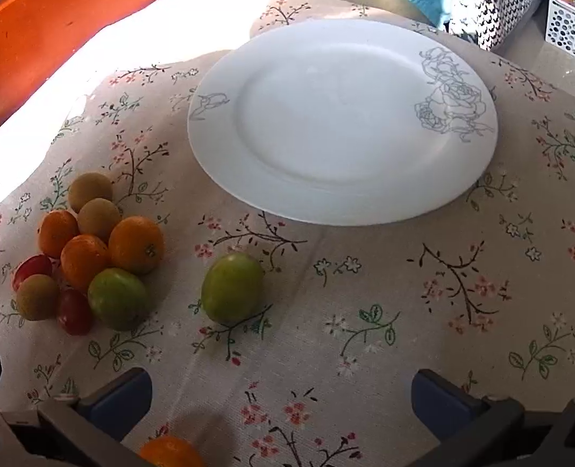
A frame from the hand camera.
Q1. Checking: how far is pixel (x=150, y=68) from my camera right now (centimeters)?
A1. 32.2 cm.

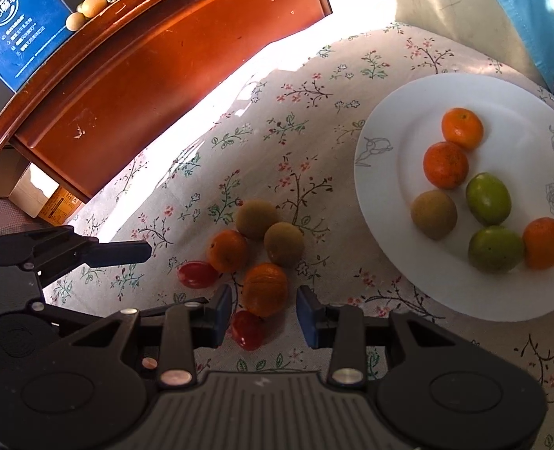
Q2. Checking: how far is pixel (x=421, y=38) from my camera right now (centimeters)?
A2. 24.2 cm.

